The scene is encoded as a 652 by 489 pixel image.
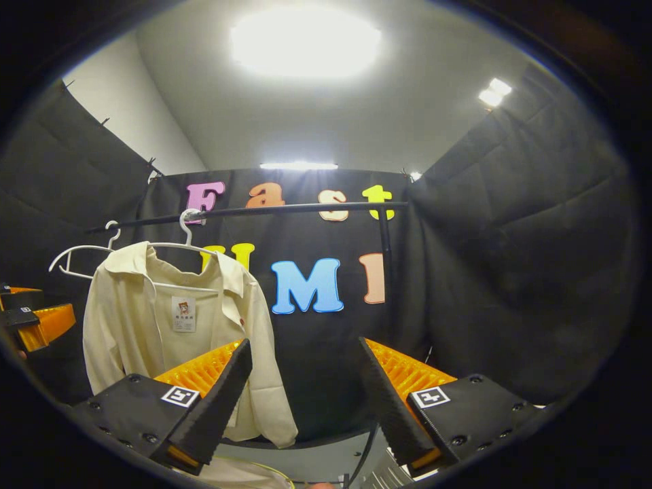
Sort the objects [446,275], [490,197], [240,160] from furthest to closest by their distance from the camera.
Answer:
[240,160]
[446,275]
[490,197]

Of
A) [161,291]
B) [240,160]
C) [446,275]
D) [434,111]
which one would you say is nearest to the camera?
[161,291]

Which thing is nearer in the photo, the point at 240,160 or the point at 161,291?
the point at 161,291

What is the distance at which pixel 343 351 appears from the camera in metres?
0.930

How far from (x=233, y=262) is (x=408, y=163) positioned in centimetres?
298.4

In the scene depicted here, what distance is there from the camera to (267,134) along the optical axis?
7.406 feet

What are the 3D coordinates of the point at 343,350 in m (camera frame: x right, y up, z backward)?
(0.093, -0.574, -0.933)

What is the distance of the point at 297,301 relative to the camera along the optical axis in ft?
3.281

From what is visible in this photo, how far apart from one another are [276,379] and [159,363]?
0.290 m

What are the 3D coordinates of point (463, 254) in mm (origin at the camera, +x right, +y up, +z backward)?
(631, -46, -851)

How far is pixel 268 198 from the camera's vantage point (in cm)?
120.3

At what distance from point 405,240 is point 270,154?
7.529 ft

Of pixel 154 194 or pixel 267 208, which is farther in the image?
pixel 154 194

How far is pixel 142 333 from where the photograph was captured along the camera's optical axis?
26.2 centimetres

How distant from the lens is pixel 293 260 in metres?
1.078

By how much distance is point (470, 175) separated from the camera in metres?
0.780

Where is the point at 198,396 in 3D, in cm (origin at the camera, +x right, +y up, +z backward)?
(-5.3, -7.5, -5.9)

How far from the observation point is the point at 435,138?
220.8 cm

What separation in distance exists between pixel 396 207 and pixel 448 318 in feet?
2.525

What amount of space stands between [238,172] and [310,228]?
66.1 centimetres

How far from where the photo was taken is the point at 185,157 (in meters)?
2.118

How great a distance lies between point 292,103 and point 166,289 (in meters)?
2.337

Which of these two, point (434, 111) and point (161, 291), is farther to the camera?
point (434, 111)
